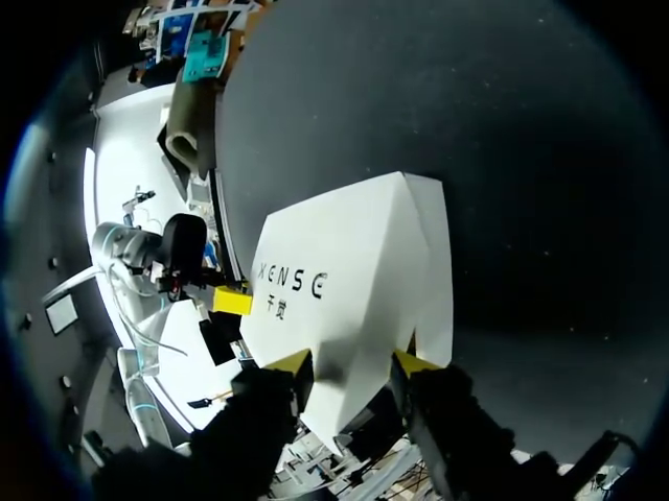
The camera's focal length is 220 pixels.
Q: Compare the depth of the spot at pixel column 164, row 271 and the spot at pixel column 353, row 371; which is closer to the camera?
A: Comparing the spot at pixel column 164, row 271 and the spot at pixel column 353, row 371, the smaller distance from the camera belongs to the spot at pixel column 353, row 371.
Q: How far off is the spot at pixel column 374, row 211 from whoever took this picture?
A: The distance from the camera to the spot at pixel column 374, row 211 is 0.106 metres.
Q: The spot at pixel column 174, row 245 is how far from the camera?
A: From the viewpoint of this photo, the spot at pixel column 174, row 245 is 0.198 metres away.
